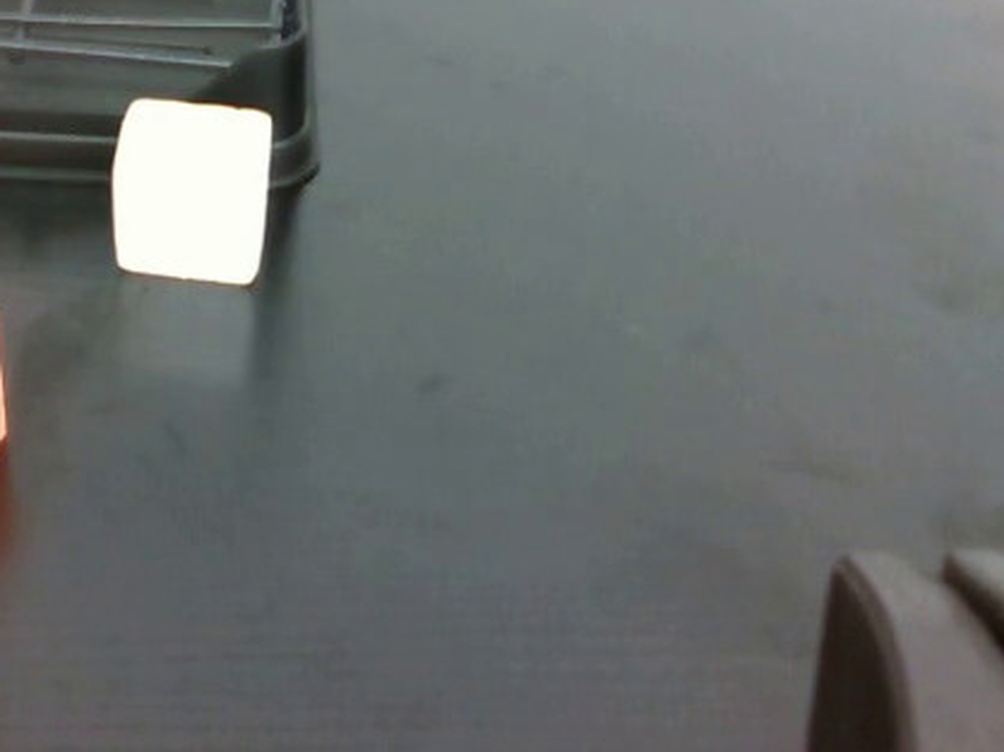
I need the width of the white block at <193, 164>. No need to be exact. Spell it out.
four centimetres
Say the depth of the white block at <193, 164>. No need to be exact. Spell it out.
thirty-four centimetres
